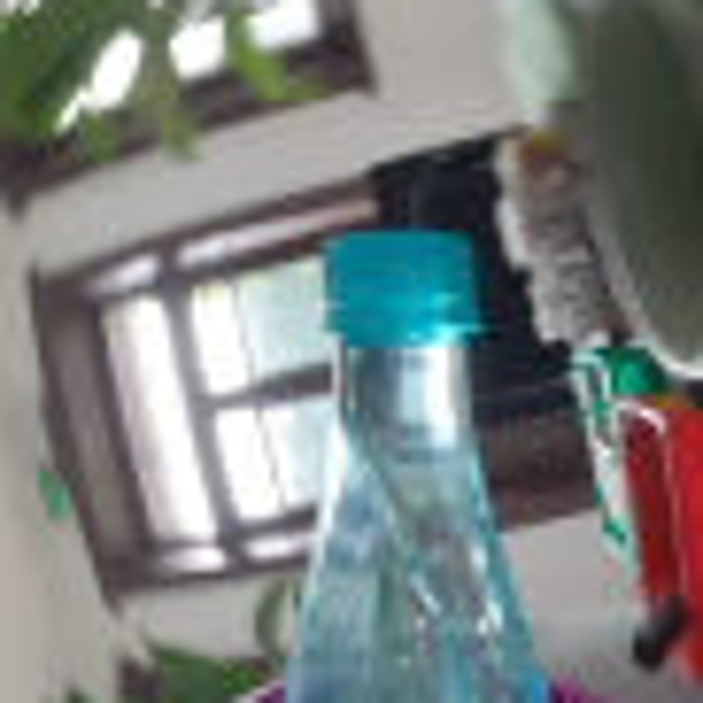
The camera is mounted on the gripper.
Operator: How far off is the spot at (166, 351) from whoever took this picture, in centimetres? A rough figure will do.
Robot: Its depth is about 386 cm.
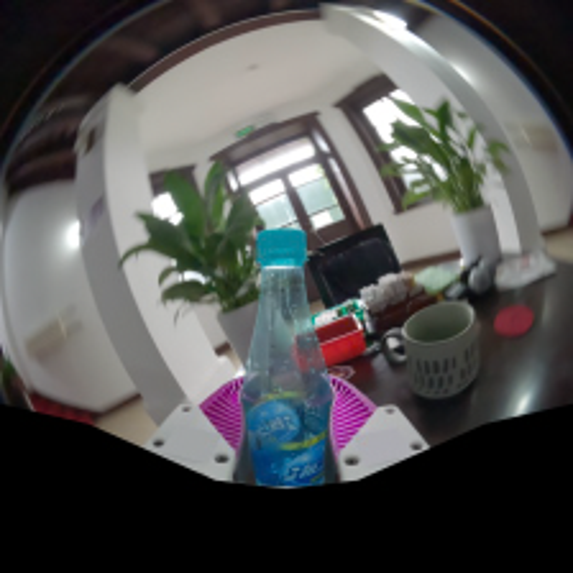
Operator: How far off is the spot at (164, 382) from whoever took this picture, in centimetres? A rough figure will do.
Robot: Its depth is about 106 cm.
